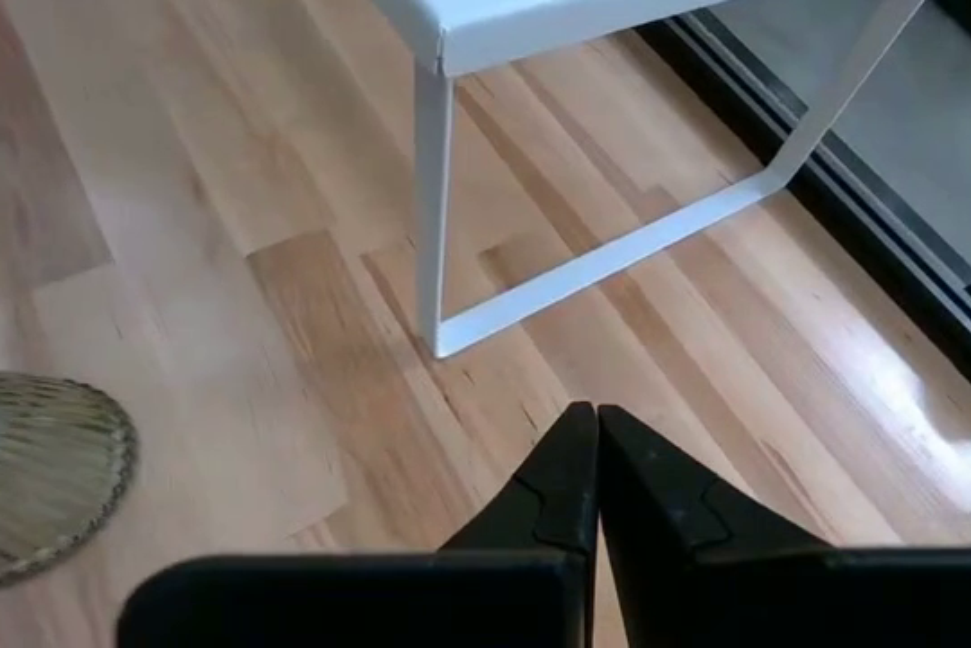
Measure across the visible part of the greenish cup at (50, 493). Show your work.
Physical size: about 6.2 cm
Edge pixels: (50, 377), (50, 567)
Size in pixels = 567 - 377 = 190 px
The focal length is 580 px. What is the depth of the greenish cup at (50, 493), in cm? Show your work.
Depth = focal length * physical size / size in pixels = 580 * 6.2 / 190 = 18.9 cm
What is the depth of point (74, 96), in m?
0.275
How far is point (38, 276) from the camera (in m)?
0.231
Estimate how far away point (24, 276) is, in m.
0.230
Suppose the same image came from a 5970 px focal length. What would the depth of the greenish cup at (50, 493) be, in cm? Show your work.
Depth = focal length * physical size / size in pixels = 5970 * 6.2 / 190 = 194.8 cm
